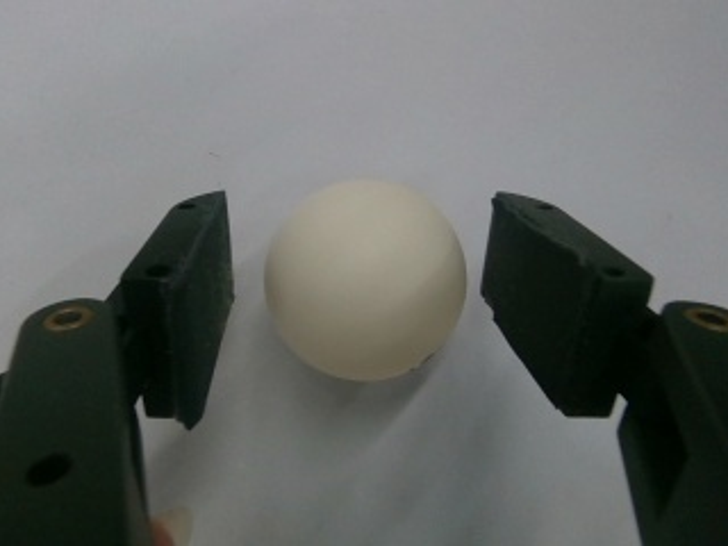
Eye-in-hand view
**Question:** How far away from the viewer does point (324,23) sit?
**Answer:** About 15.1 cm

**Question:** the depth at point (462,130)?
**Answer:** About 14.4 cm

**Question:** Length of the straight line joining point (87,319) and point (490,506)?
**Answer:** About 8.8 cm

